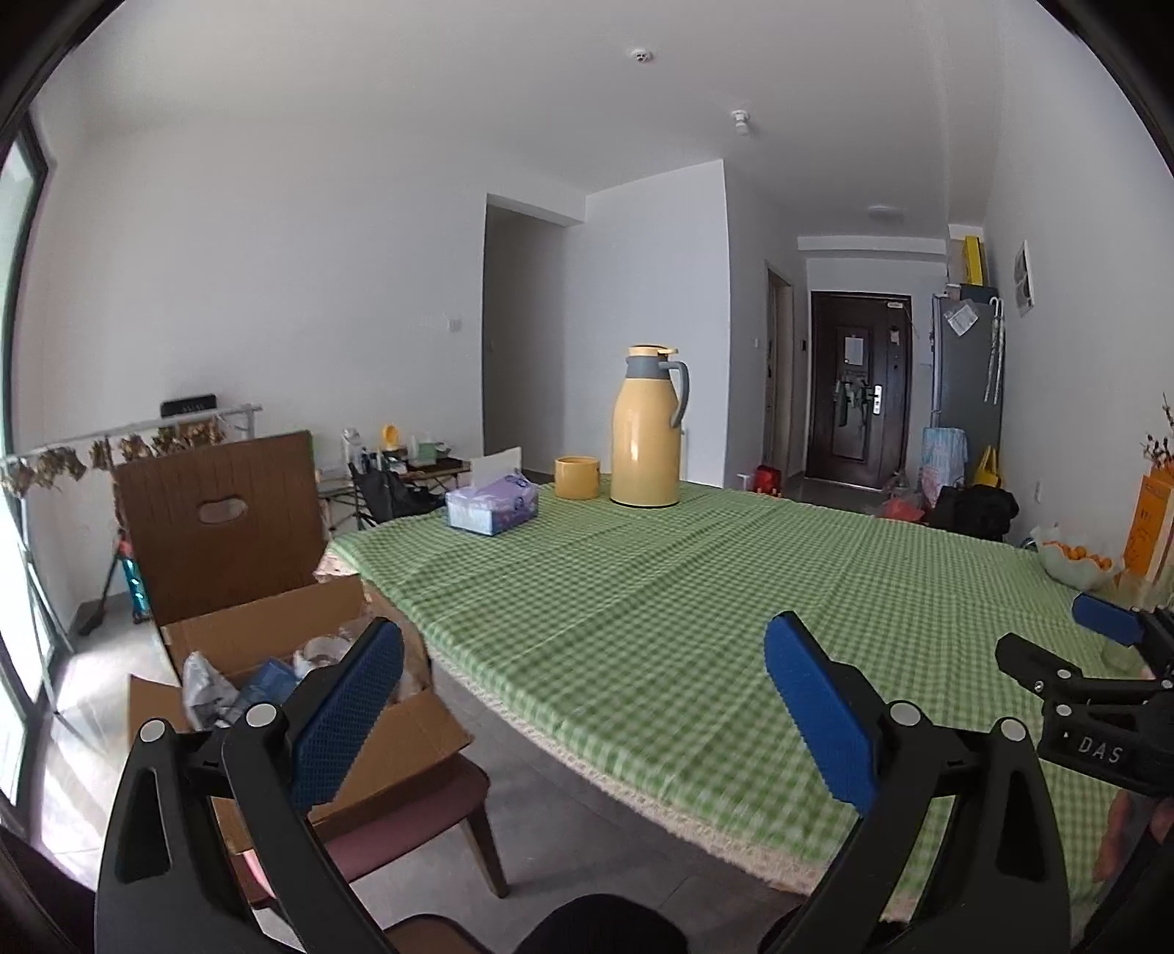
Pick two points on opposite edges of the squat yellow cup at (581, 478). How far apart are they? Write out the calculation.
Actual size ~ 9.5 cm
Edge pixels: (554, 478), (600, 478)
Size in pixels = 600 - 554 = 46 px
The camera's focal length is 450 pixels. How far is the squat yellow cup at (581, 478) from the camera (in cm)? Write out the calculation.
Depth = focal length * actual size / size in pixels = 450 * 9.5 / 46 = 92.9 cm
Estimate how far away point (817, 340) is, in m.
4.401
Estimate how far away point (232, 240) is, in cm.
159.1
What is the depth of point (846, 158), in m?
2.071
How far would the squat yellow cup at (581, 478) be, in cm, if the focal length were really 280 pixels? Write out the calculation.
Depth = focal length * actual size / size in pixels = 280 * 9.5 / 46 = 57.8 cm
